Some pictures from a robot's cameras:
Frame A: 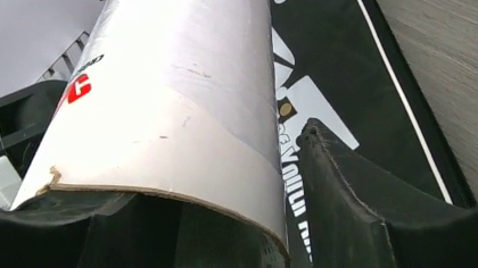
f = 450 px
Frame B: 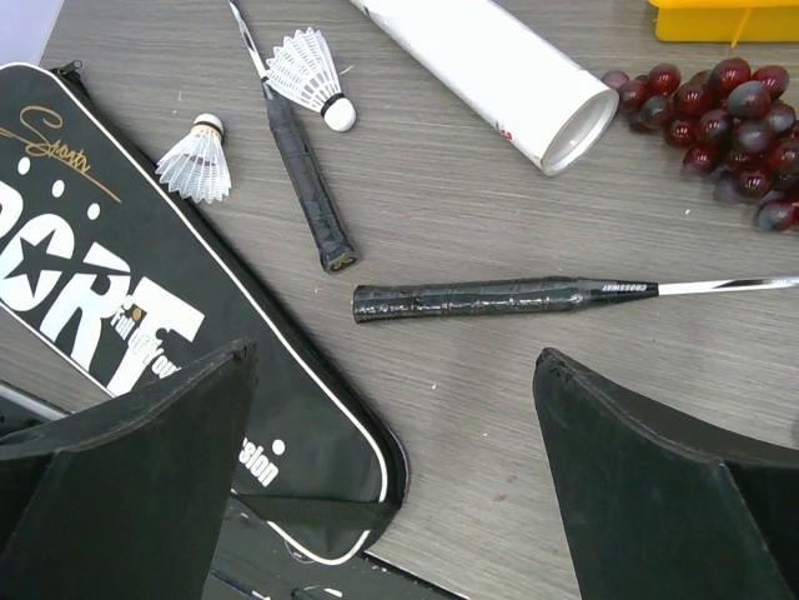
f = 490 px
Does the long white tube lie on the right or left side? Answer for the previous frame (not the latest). left
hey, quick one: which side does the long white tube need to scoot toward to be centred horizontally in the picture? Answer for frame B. left
